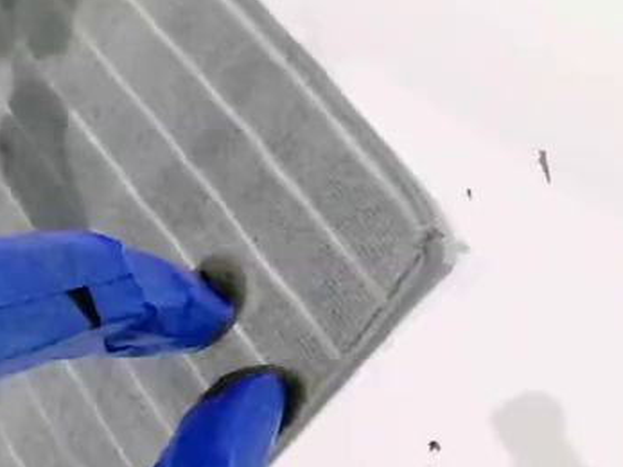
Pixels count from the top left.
The depth of pixel (x=476, y=92) is 8.3 inches.
The depth of the towel seen at (x=112, y=106) is 11.1 inches.
The depth of pixel (x=334, y=69) is 9.3 inches.
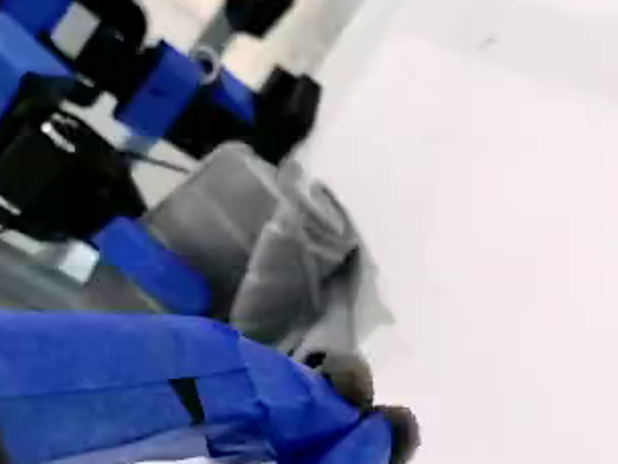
The depth of pixel (x=584, y=242) is 9.8 inches.
The depth of pixel (x=612, y=343) is 8.7 inches.
The depth of pixel (x=523, y=221) is 11.0 inches.
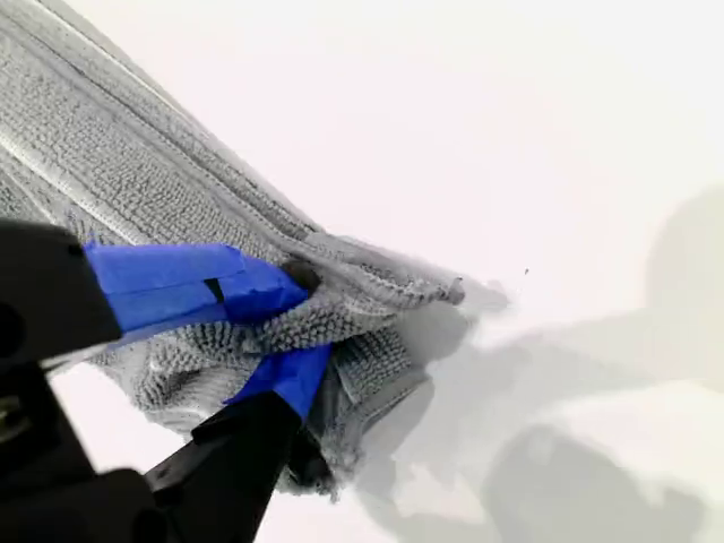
The depth of the towel seen at (x=135, y=171) is 6.0 inches.
The depth of pixel (x=162, y=20) is 5.5 inches.
The depth of the worktop seen at (x=454, y=114) is 4.6 inches.
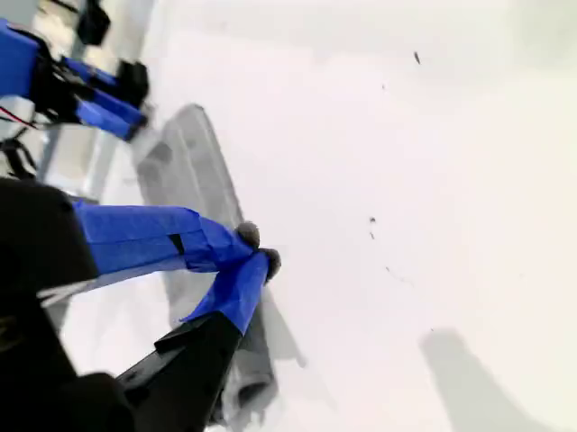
The depth of pixel (x=357, y=141) is 8.8 inches.
The depth of pixel (x=399, y=265) is 7.7 inches.
The depth of pixel (x=446, y=58) is 7.5 inches.
